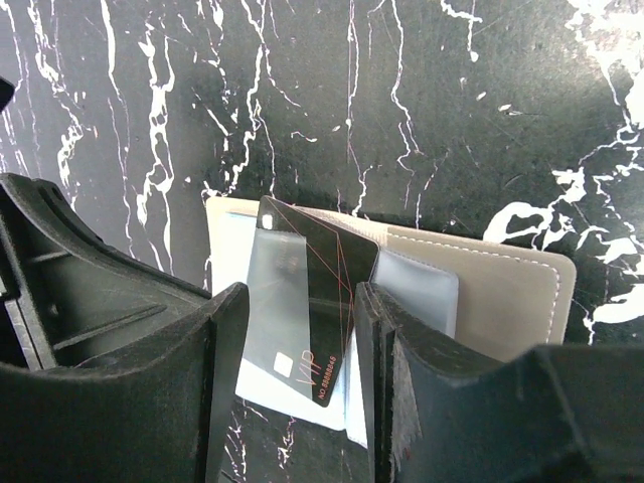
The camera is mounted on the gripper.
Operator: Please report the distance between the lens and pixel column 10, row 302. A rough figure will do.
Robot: 0.16 m
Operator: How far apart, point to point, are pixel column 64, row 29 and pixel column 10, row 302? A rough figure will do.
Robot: 0.18 m
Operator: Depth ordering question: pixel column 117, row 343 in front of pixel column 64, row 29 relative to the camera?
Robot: Yep
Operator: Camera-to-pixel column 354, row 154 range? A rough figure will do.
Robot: 0.15 m
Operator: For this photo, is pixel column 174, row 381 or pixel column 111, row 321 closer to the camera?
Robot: Pixel column 174, row 381
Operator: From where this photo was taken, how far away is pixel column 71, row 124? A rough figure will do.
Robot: 0.28 m
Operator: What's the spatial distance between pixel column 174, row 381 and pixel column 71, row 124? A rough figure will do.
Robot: 0.28 m
